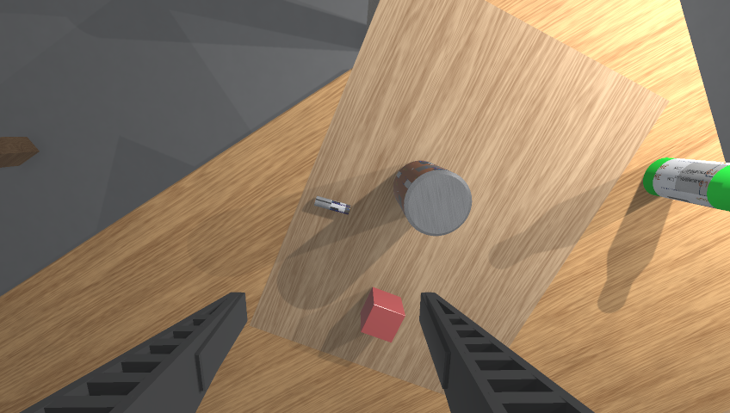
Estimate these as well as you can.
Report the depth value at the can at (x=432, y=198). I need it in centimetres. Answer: roughly 31.4 centimetres
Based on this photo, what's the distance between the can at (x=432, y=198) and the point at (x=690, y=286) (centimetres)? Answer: roughly 49.7 centimetres
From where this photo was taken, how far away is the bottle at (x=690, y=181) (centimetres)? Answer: roughly 36.6 centimetres
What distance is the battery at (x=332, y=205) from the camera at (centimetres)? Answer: roughly 41.3 centimetres
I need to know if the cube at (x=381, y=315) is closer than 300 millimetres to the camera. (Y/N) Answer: N
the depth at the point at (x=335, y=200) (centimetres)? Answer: roughly 42.5 centimetres
